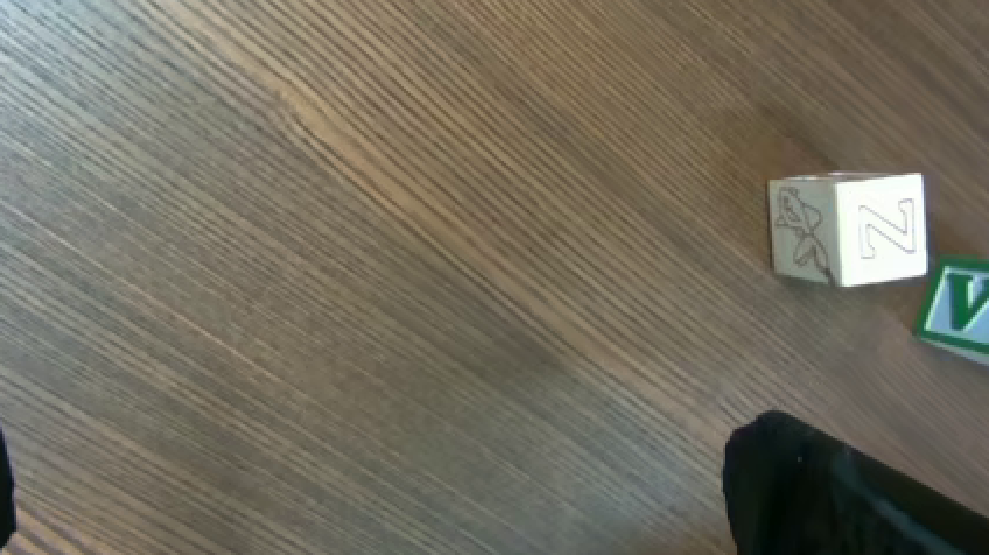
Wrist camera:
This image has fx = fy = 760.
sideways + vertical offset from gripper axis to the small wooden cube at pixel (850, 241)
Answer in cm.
13.2 cm right; 3.5 cm down
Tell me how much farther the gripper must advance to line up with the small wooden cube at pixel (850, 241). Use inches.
4.4 in
